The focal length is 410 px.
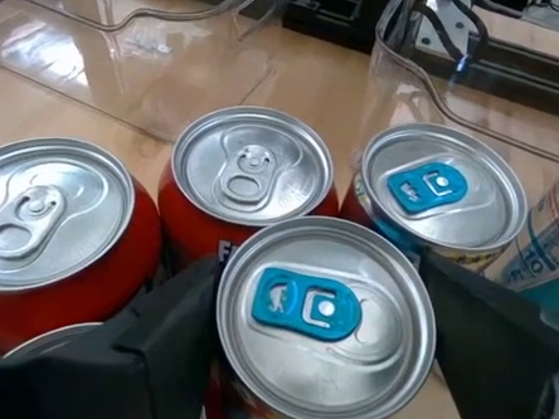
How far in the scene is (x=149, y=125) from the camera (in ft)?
1.042

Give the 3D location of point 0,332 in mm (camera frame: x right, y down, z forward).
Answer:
(-71, 32, 105)

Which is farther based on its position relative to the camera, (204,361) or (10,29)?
(10,29)

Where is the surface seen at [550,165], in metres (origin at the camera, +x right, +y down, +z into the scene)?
(0.228, -0.037, 0.338)

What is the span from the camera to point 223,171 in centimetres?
13.1

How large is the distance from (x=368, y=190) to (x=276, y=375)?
61mm

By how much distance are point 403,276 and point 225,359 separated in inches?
1.82

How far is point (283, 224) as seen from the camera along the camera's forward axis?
103 mm

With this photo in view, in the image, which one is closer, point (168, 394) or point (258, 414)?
point (168, 394)

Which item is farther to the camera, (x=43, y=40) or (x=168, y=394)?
(x=43, y=40)

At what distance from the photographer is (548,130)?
369 millimetres

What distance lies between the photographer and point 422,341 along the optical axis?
91 millimetres

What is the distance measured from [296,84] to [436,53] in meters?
0.155

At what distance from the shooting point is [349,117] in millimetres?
348

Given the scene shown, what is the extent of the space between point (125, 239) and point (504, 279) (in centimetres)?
13.5

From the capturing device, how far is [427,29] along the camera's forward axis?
0.403 metres

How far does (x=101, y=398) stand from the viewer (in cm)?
4.6

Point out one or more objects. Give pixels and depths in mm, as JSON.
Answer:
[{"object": "blue-tabbed can", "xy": [322, 316], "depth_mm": 93}]
